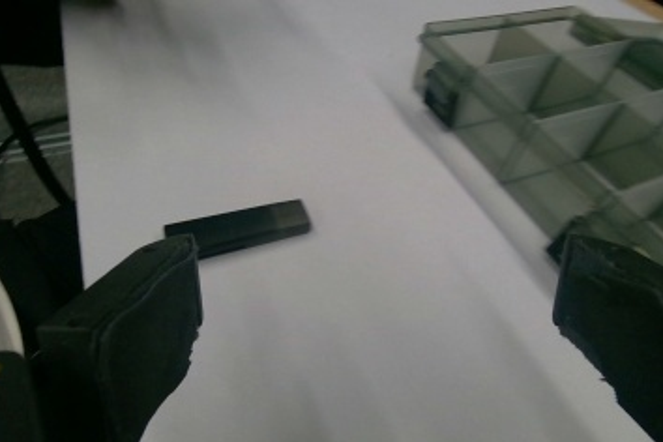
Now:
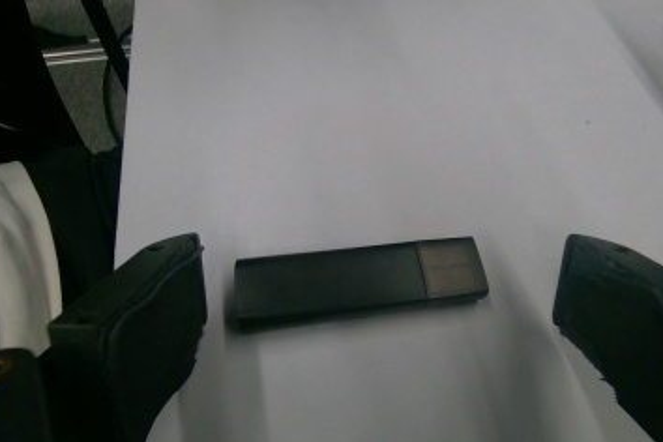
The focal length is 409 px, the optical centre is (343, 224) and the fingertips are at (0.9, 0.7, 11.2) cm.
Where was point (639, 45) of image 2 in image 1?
[395, 98]
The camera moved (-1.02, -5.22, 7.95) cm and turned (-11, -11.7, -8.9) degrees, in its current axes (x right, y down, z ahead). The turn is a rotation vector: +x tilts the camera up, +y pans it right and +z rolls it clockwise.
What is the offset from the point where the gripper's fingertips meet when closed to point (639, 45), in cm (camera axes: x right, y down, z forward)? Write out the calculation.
Same point in image 1: (395, 98)
Lens distortion: small
Without the rotation = (395, 98) rotated by (11, 11.7, 8.9) degrees = (521, 14)
Parallax in x = 521 - 639 = -118 px
Pixels from centre = 521 - 343 = 178 px
Depth = (focal length * move right - pixels from centre * move ahead) / parallax = (409 * (-1.02) - 178 * 7.95) / (-118) = (-417.18 - 1415.1) / (-118) = -1832.28 / (-118) = 15.5 cm
Right of the camera = (x - centre x) * depth / focal length = (639 - 343) * 15.5 / 409 = 11.2 cm
Down from the camera = (y - centre y) * depth / focal length = (45 - 224) * 15.5 / 409 = -6.8 cm
From the fingertips = (right, down, depth) - fingertips = (11.2, -6.8, 15.5) - (0.9, 0.7, 11.2) = (10.3, -7.5, 4.3) cm
If I closed now, would that point be between the fingertips? no
